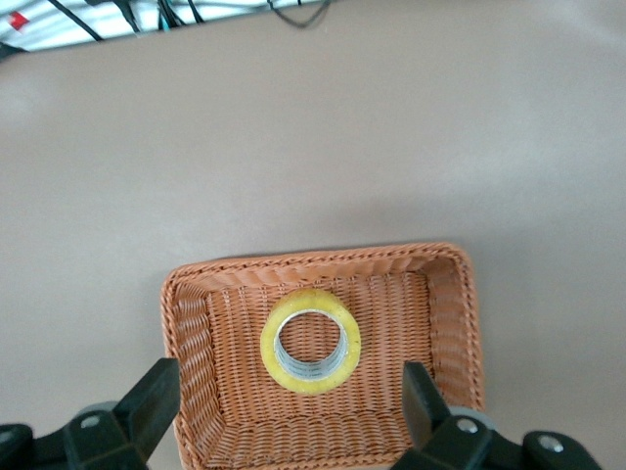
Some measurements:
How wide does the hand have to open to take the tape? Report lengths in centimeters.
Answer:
It measures about 11.1 cm.
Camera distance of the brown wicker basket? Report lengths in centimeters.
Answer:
I'd estimate 47.2 cm.
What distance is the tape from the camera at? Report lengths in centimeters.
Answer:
It's about 42.9 cm away.
